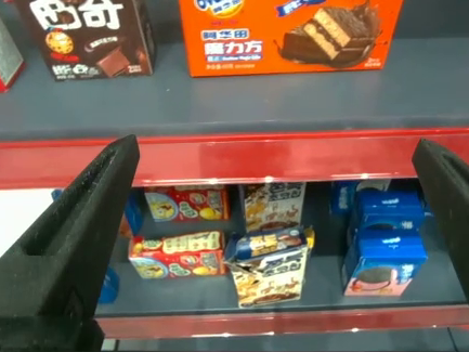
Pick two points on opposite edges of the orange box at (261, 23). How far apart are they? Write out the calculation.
Real size ≈ 17.1 cm
Edges: (182, 23), (395, 23)
Size in the image = 395 - 182 = 213 px
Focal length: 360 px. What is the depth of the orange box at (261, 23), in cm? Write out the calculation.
Distance from the camera = focal length * real size / size in the image = 360 * 17.1 / 213 = 28.9 cm
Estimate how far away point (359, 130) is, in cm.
27.8
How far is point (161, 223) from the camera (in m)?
0.681
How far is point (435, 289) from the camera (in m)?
0.631
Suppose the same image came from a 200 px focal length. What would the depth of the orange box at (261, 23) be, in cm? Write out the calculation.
Distance from the camera = focal length * real size / size in the image = 200 * 17.1 / 213 = 16.1 cm
